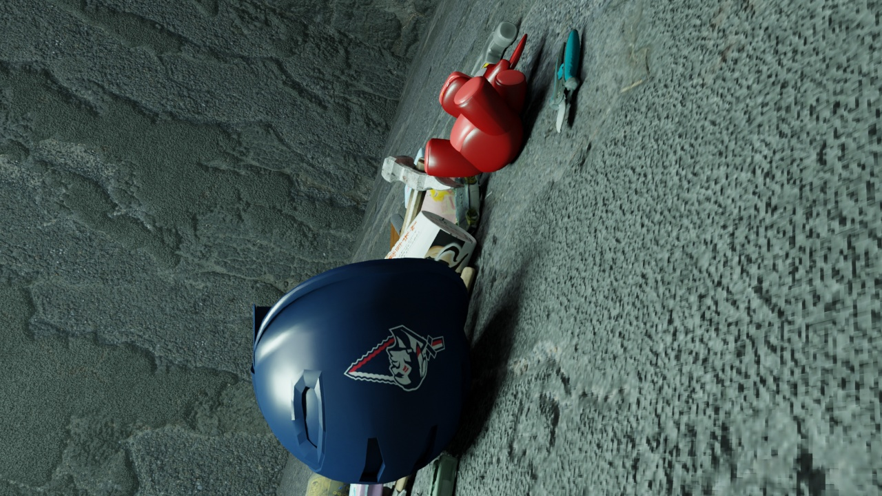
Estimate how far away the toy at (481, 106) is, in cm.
84.1
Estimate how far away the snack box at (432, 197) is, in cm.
99.7
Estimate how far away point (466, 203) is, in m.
0.89
